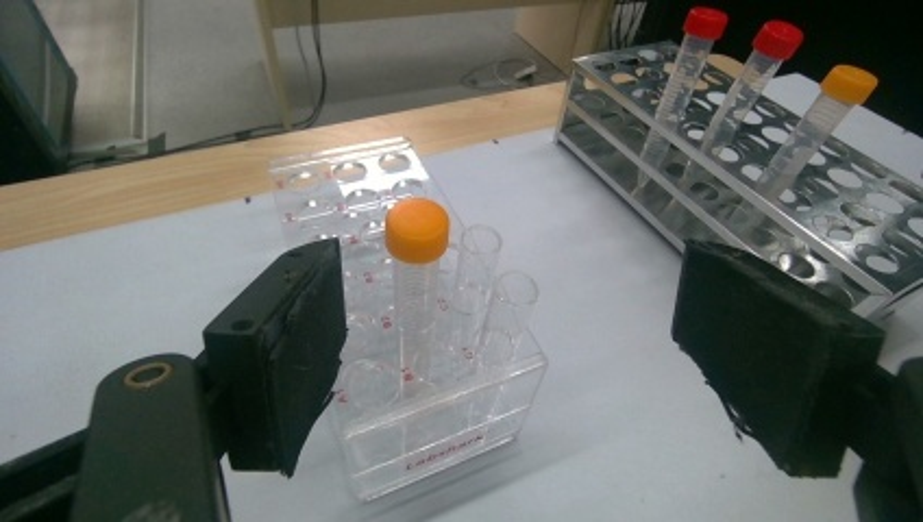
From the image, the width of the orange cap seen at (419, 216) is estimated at 2 centimeters.
